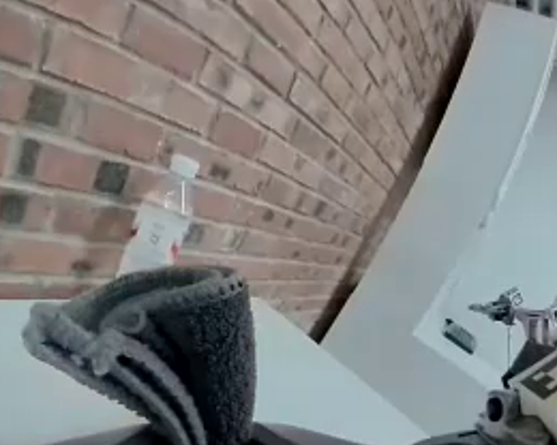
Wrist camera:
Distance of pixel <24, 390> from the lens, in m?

0.205

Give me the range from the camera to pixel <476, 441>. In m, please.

0.200

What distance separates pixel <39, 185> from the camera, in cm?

30.0

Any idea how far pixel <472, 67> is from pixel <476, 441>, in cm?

121.6

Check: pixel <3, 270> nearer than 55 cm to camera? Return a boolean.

True

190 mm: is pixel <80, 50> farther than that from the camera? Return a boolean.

True

